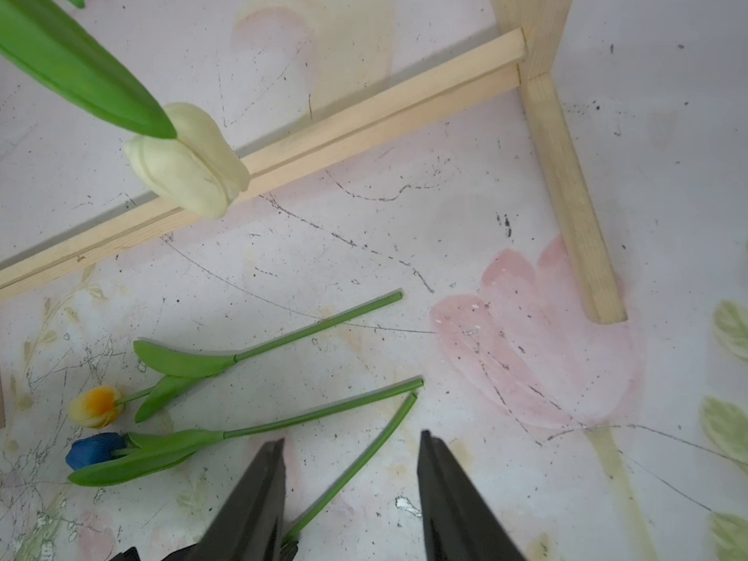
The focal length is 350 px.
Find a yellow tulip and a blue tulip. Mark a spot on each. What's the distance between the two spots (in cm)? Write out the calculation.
Yellow tulip: pixel (96, 411), depth ≈ 30.0 cm
Blue tulip: pixel (92, 450), depth ≈ 29.2 cm
Offset across the image ≈ 2.8 cm
Depth offset = 30.0 − 29.2 = 0.8 cm
Total distance = √(offset across the image² + depth offset²) = √(2.8² + 0.8²) = 2.9 cm
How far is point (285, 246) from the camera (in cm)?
26.8
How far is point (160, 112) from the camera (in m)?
0.132
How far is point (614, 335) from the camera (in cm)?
18.8
